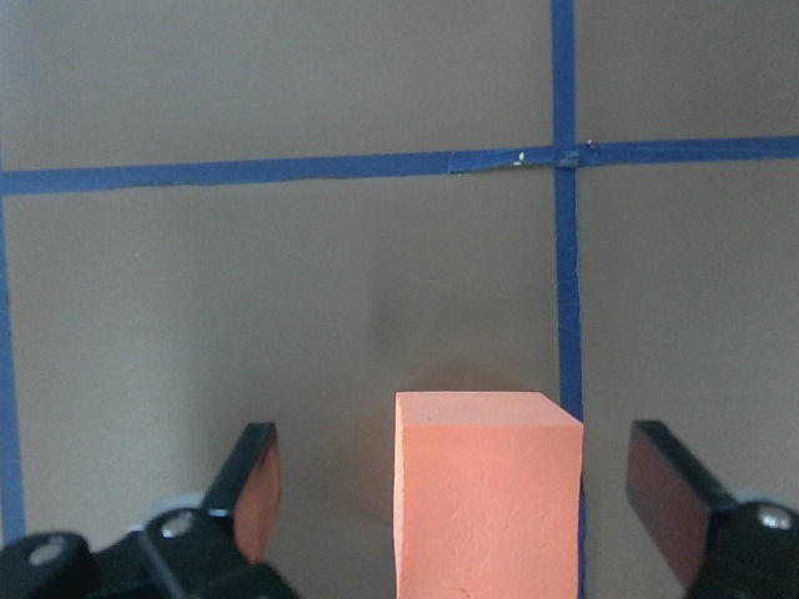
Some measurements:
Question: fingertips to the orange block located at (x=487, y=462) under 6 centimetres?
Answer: yes

